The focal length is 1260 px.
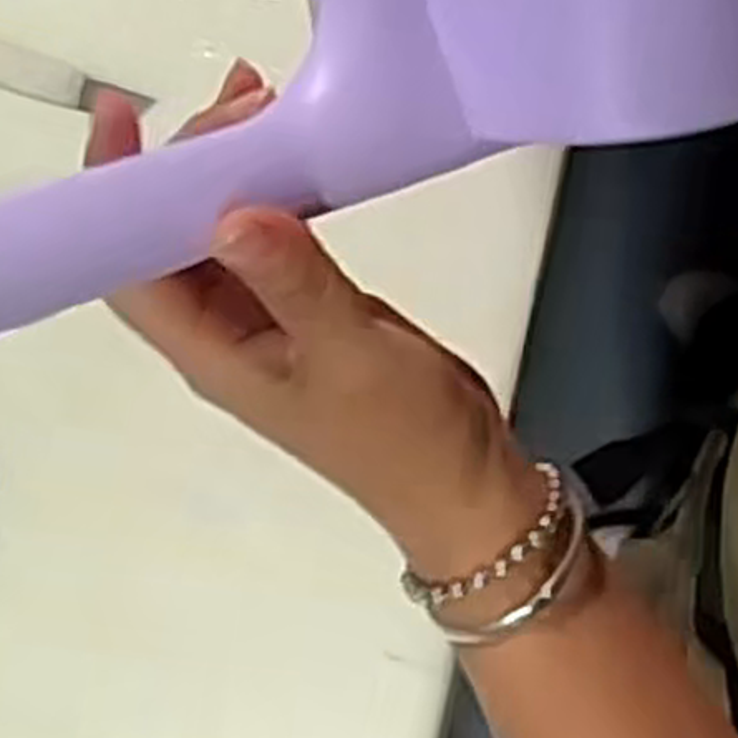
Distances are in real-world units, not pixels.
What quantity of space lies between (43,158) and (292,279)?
1.228ft

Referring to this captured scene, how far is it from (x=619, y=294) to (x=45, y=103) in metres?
0.33

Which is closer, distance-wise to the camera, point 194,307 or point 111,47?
point 194,307

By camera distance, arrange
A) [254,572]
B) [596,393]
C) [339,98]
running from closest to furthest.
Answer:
[339,98] → [254,572] → [596,393]

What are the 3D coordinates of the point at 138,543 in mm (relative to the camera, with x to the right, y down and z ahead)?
(-105, 78, 601)

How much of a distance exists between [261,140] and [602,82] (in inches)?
3.31

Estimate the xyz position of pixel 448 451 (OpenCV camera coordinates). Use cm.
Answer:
(2.0, 2.0, 31.6)

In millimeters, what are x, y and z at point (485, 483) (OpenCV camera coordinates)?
(30, 29, 327)

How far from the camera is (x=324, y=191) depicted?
0.979 ft

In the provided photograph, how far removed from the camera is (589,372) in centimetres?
71.8

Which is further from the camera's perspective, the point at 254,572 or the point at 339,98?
the point at 254,572

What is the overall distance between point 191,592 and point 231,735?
2.56 inches

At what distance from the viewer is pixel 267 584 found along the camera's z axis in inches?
23.40

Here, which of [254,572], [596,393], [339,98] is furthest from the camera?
[596,393]

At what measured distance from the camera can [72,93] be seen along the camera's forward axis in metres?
0.62

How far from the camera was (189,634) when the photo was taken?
0.60 metres

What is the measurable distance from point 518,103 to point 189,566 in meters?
0.35

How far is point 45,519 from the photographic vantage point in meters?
0.60

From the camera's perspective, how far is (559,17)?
29.2 cm

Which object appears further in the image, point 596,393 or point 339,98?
point 596,393

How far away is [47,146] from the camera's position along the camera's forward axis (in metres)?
0.62

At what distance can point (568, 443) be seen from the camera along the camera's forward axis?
0.72 m

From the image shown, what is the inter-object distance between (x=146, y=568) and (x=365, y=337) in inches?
13.09
